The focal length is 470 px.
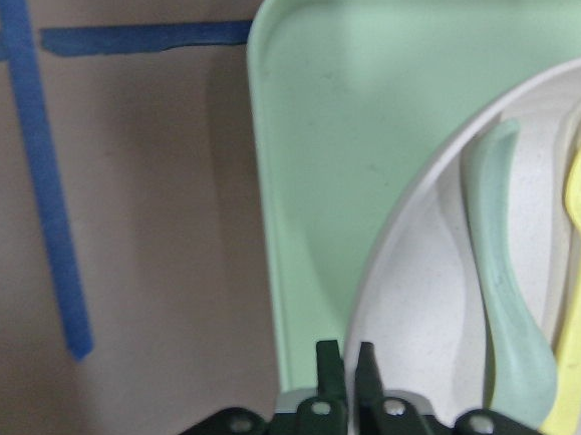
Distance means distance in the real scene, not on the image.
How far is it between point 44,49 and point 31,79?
12mm

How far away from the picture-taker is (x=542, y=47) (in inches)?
9.46

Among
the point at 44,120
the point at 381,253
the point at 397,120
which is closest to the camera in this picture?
the point at 381,253

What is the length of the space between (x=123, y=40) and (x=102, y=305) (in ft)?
0.356

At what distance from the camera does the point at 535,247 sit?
0.600 ft

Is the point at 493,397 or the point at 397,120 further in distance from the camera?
the point at 397,120

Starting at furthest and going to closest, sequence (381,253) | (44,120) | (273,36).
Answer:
(273,36) → (44,120) → (381,253)

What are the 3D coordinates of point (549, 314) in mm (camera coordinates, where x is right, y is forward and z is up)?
(108, 192, -41)

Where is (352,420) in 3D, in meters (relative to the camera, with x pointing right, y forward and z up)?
(0.018, 0.130, -0.057)

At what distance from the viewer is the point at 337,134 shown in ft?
0.712

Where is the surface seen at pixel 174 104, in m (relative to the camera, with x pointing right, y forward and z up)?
(-0.049, 0.196, 0.047)

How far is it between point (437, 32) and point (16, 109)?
0.186 metres

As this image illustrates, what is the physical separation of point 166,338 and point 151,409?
34mm

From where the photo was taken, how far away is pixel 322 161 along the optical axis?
0.217m

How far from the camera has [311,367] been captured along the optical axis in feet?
0.760

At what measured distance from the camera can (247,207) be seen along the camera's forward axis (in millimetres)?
211

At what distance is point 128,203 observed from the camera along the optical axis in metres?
0.194

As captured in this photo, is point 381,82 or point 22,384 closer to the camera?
point 22,384

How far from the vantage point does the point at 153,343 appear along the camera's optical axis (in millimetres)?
206

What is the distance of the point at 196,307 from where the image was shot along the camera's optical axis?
211 millimetres

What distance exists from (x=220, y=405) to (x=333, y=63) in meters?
0.168

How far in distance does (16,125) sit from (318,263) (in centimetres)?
13.8

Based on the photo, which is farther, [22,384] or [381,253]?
[22,384]
